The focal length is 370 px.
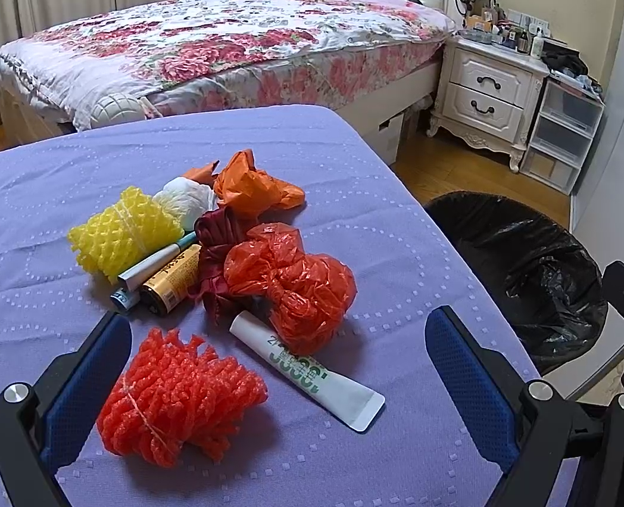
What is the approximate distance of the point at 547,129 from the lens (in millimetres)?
1451

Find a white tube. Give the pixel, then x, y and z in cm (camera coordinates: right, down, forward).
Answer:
(307, 369), at (-0.2, 6.2, 18.8)

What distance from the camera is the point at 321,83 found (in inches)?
35.40

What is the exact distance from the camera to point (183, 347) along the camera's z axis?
0.518 feet

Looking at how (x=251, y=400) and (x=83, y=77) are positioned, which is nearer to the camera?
(x=251, y=400)

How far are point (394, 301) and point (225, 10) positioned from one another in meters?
1.488

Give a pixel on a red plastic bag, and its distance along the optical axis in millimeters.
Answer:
[290,284], 189 millimeters

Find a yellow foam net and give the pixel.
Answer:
[119, 238]

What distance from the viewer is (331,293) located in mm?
185

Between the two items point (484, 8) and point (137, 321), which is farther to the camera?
point (484, 8)

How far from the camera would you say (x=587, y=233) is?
1.022m

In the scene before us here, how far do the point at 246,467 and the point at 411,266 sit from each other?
17.3 cm

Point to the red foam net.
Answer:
(177, 394)

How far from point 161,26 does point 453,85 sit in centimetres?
136.1

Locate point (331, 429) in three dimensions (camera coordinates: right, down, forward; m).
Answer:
(0.012, 0.092, 0.176)

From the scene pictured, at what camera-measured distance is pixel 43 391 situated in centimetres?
6.4

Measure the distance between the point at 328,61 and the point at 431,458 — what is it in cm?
93.6

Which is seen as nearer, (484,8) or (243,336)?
(243,336)

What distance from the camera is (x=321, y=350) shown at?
8.28 inches

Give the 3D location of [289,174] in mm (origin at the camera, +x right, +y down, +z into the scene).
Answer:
(-21, -73, 337)

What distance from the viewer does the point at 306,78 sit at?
84.1 cm
